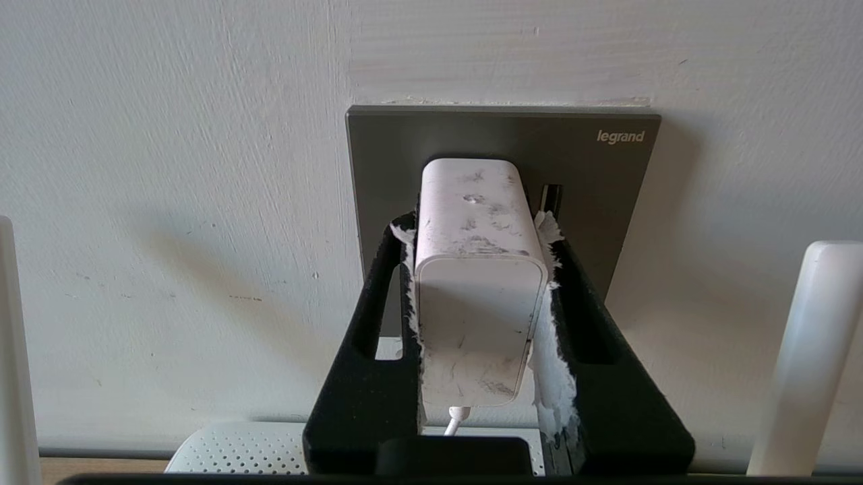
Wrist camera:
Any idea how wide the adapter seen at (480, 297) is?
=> Approx. 29 millimeters
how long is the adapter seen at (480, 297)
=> Approx. 72 millimeters
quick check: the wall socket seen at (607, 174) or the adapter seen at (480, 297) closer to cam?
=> The adapter
